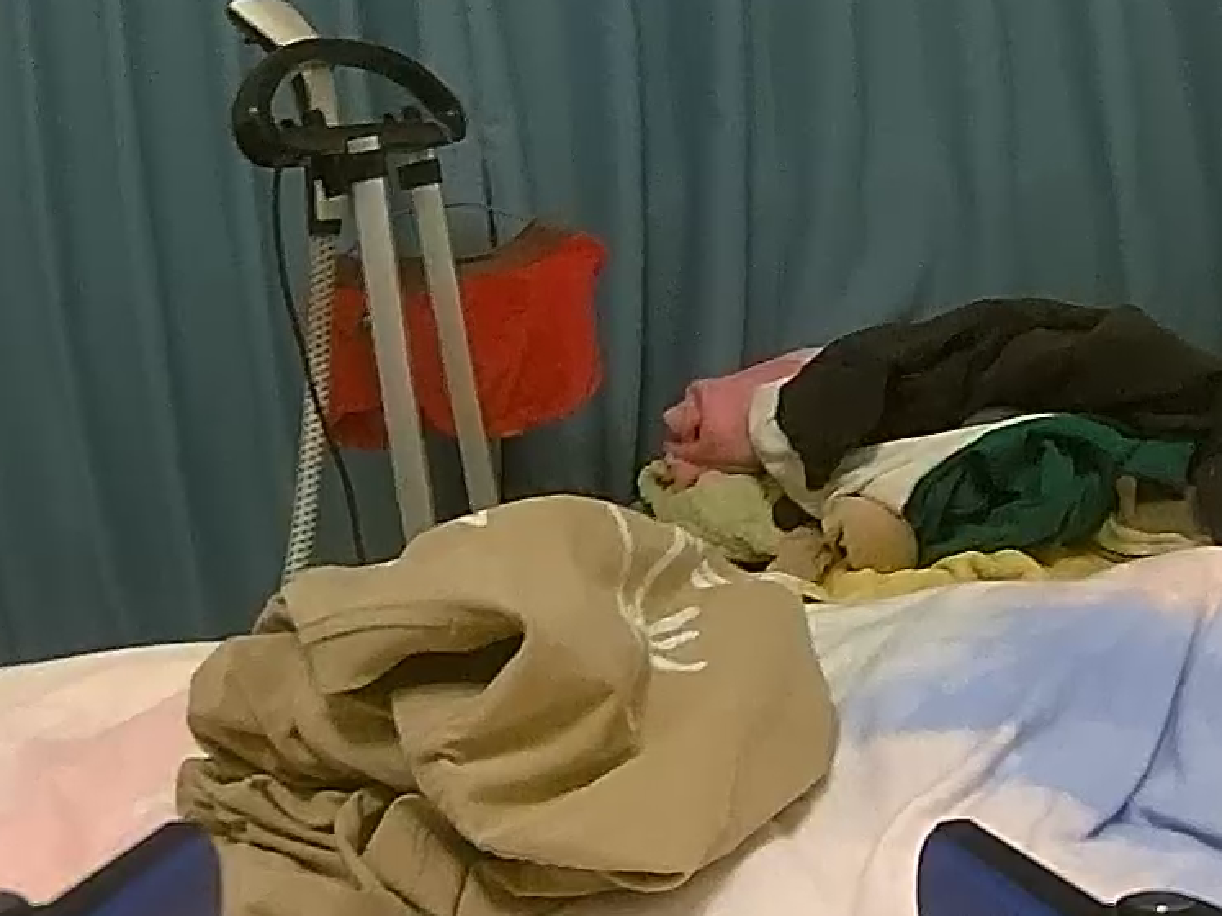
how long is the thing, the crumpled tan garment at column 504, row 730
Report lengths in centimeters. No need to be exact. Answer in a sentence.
The longest side of the crumpled tan garment at column 504, row 730 is approximately 26 cm.
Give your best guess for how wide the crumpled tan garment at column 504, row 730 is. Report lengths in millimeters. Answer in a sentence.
The width of the crumpled tan garment at column 504, row 730 is 138 mm.
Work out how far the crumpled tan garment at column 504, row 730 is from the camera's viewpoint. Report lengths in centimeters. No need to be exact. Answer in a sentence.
The z-distance from the camera to the crumpled tan garment at column 504, row 730 is 39 cm.
